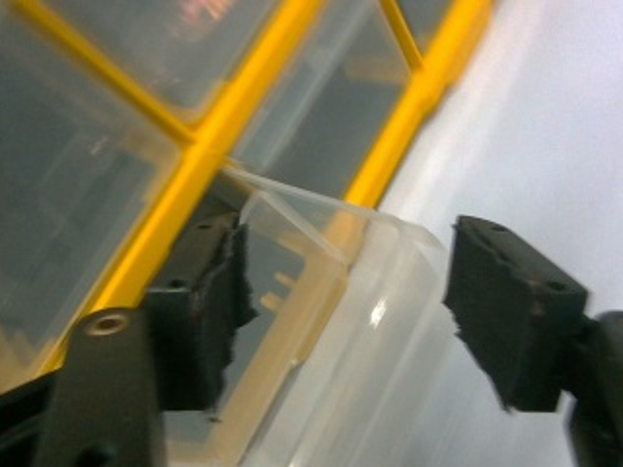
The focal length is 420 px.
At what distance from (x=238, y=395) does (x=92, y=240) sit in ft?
0.369

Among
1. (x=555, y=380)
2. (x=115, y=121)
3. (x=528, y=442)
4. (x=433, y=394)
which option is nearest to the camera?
(x=555, y=380)

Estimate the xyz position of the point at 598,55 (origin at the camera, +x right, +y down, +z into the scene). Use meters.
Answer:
(0.150, -0.093, 0.220)

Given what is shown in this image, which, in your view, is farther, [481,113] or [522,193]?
[481,113]

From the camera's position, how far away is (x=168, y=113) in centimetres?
15.2

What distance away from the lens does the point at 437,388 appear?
0.190m

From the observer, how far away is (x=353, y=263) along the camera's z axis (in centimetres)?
24.0

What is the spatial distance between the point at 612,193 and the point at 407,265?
0.441 feet

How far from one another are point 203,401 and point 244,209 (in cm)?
9.5

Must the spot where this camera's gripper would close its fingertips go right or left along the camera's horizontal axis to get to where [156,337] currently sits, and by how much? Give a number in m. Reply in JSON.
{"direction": "left", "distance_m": 0.035}

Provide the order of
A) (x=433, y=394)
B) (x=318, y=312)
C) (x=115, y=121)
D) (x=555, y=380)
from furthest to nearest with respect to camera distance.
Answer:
1. (x=318, y=312)
2. (x=433, y=394)
3. (x=115, y=121)
4. (x=555, y=380)

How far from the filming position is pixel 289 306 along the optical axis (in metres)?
0.223

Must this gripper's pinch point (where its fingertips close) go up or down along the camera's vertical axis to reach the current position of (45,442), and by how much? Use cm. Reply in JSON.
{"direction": "down", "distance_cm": 1.6}

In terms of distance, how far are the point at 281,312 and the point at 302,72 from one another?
0.118 m

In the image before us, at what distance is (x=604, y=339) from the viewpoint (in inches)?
2.65

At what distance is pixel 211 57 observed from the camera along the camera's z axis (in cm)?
16.0

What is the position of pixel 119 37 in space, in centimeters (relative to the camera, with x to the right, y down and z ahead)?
(-6.2, -6.4, 13.6)

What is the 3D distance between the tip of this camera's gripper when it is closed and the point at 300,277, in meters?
0.111

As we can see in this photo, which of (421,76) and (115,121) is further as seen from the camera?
(421,76)

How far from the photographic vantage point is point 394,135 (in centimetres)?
24.0

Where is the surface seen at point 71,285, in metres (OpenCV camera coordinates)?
(-0.084, 0.018, 0.147)

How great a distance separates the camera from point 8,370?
0.462 feet

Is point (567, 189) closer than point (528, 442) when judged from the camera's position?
No

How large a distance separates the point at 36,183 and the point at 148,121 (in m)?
0.042

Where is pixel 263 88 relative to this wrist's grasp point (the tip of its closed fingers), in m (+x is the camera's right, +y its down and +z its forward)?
(-0.028, -0.067, 0.059)

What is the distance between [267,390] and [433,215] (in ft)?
0.423

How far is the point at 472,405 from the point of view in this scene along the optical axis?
0.180 m
